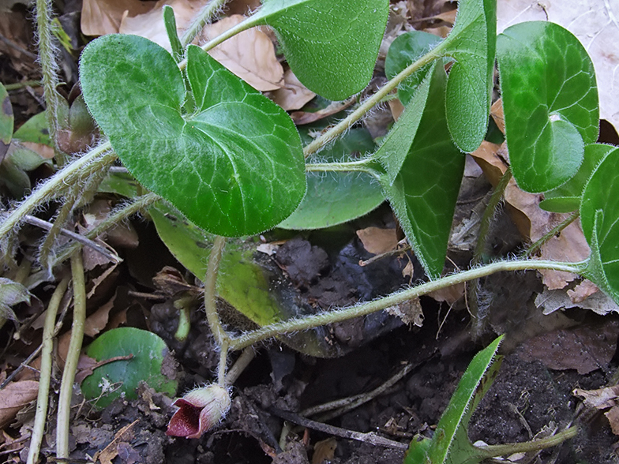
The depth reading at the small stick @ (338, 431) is 16 cm.
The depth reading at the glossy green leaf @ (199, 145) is 12 cm.
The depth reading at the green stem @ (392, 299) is 14 cm.
